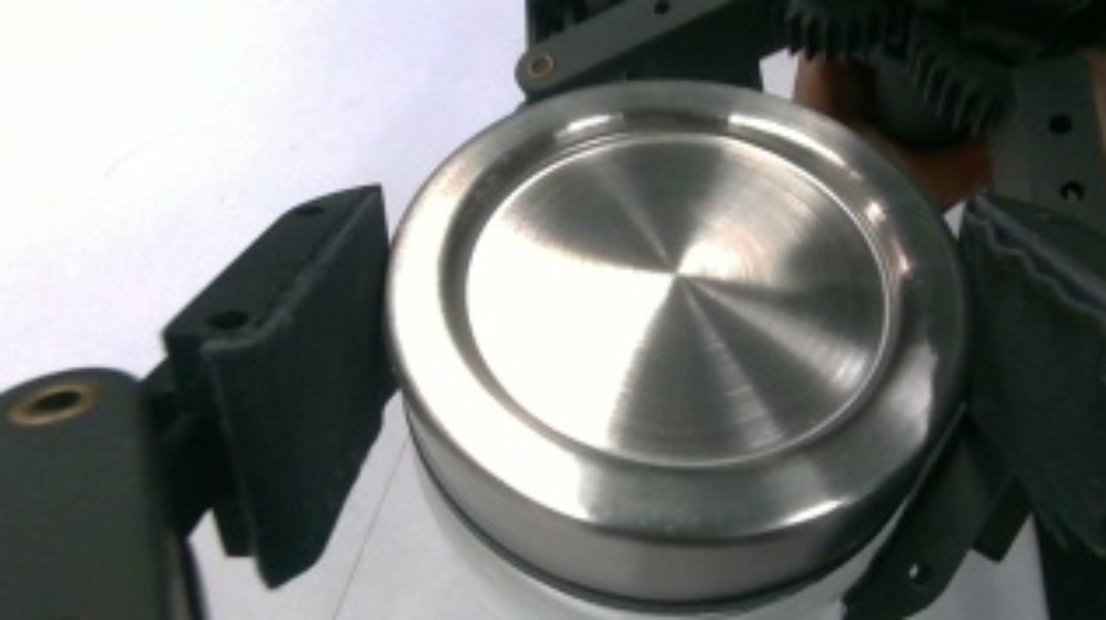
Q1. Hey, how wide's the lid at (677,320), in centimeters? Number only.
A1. 6.4

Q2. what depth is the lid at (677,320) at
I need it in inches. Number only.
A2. 3.4

